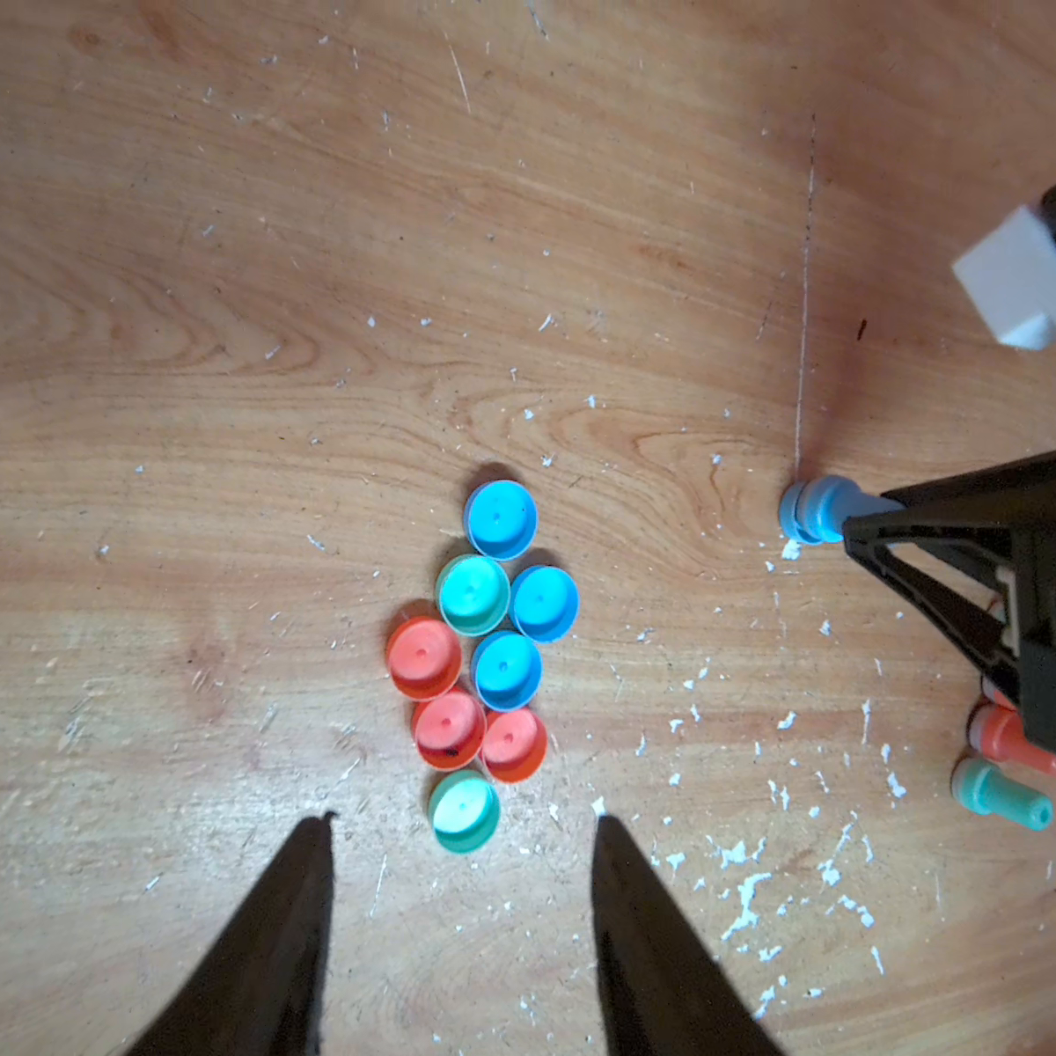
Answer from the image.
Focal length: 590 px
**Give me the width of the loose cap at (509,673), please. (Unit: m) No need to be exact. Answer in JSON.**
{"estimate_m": 0.03}

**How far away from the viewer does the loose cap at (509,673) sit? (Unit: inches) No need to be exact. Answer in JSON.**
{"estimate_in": 9}

